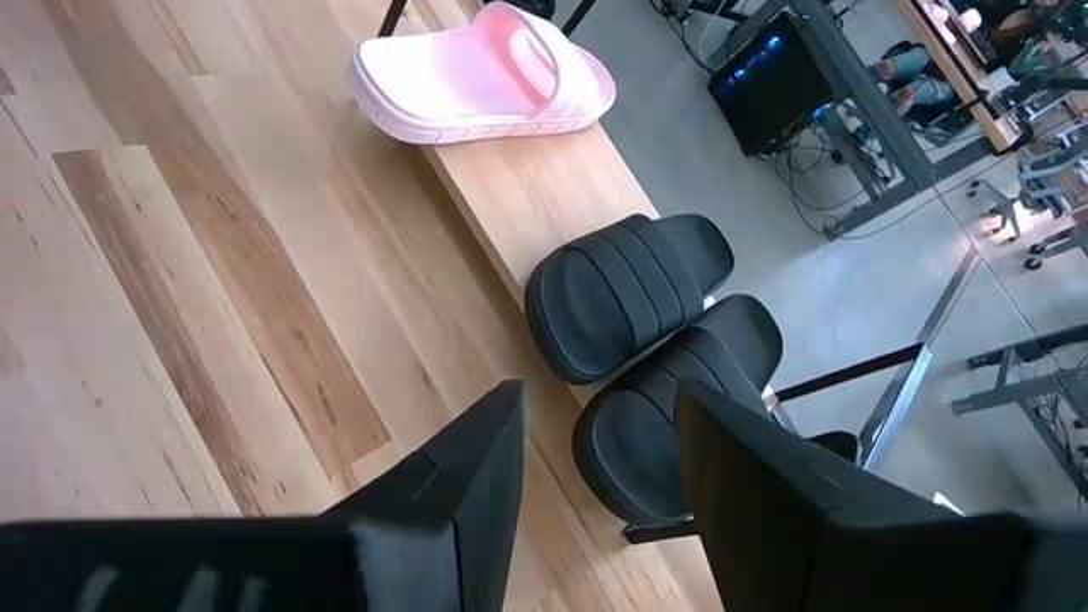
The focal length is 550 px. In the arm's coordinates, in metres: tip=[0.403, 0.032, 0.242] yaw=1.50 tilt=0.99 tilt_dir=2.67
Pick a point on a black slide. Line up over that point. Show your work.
Black slide: pixel (617, 289)
Where the gripper would land: (334, 539)
Gap right in the image: about 0.135 m
Gap up in the image: about 0.157 m
Image right, in the arm's axes = (cos(yaw), sin(yaw)) = (cos(1.50), sin(1.50)) = (0.071, 0.997)
Image up, in the arm's axes = (-sin(yaw), cos(yaw)) = (-0.997, 0.071)
Move = gap right * image right + gap up * image up = 0.135 * (0.071, 0.997) + 0.157 * (-0.997, 0.071) = (-0.147, 0.146) m
Goal = tip + move = (0.403, 0.032) + (-0.147, 0.146) = (0.256, 0.178) m
Distance to move = sqrt((-0.147)^2 + 0.146^2) = 0.207 m
Lined up already (within 0.02 m)? 0.207 >= 0.02, so no
